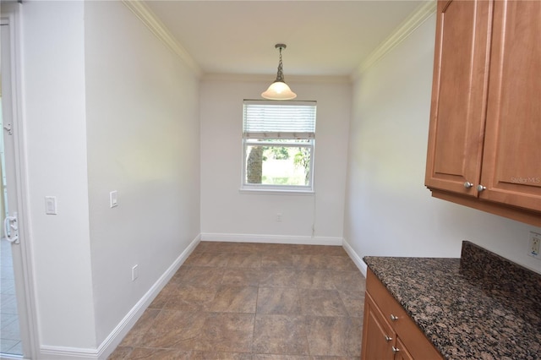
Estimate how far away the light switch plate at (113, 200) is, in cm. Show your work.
Edge pixels: (113, 190), (113, 207)
Real size ≈ 12.3 cm
Size in the image = 207 − 190 = 17 px
Focal length ≈ 250 px
Depth = focal length × real size / size in the image = 250 × 12.3 / 17 = 180.9 cm
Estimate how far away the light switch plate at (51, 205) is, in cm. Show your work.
Edge pixels: (50, 196), (51, 214)
Real size ≈ 11.8 cm
Size in the image = √((51 − 50)² + (214 − 196)²) = 18 px
Depth = focal length × real size / size in the image = 250 × 11.8 / 18 = 163.9 cm
